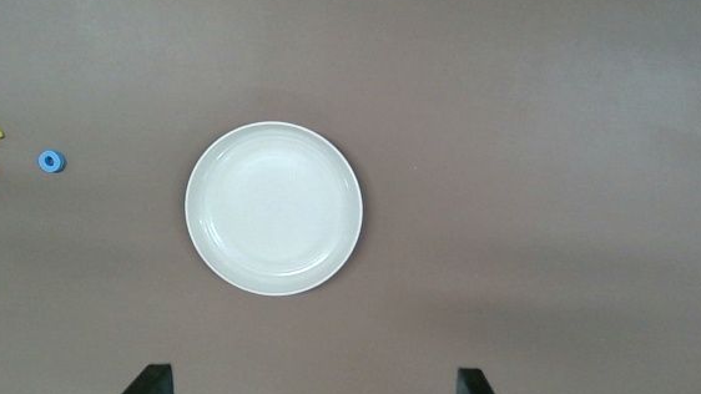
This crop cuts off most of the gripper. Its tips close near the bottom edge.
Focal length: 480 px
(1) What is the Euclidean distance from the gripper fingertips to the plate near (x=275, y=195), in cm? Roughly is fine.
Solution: ~40 centimeters
